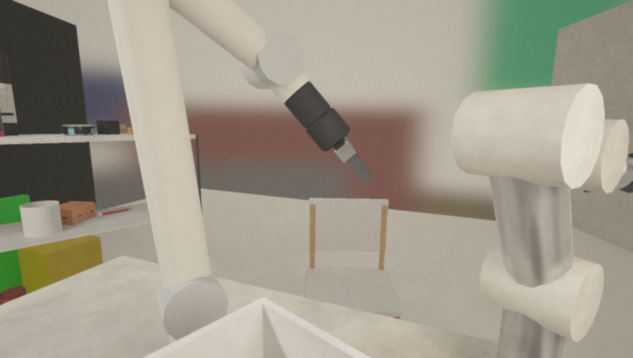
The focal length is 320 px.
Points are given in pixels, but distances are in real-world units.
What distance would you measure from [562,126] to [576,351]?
220.0 cm

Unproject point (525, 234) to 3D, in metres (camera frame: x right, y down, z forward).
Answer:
(0.247, 0.066, 0.380)

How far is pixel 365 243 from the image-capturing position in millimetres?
1736

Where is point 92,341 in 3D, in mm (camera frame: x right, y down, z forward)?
(-426, 308, 609)

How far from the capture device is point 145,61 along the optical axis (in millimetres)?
390

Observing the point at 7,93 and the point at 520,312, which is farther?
the point at 7,93

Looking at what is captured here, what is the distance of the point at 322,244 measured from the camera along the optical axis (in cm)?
174.0

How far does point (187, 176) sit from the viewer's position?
1.449ft

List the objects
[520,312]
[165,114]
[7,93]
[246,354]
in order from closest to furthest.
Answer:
[246,354] → [165,114] → [520,312] → [7,93]

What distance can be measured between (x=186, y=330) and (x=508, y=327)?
457 millimetres

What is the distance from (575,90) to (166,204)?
47.6cm

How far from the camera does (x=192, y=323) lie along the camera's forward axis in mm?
457

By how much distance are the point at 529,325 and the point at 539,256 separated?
0.114 meters

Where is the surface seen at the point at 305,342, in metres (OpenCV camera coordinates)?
(-0.010, 0.158, 0.310)

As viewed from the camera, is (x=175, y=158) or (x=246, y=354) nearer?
(x=246, y=354)

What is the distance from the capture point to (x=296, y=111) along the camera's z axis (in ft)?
1.940

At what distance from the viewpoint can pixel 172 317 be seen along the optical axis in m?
0.441

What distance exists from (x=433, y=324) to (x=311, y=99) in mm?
1945

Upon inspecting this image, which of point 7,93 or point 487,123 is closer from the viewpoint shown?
point 487,123

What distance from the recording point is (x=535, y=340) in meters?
0.428

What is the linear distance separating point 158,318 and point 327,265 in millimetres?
2256

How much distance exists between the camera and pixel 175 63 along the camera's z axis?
1.375 feet

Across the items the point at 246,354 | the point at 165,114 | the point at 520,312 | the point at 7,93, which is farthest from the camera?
the point at 7,93
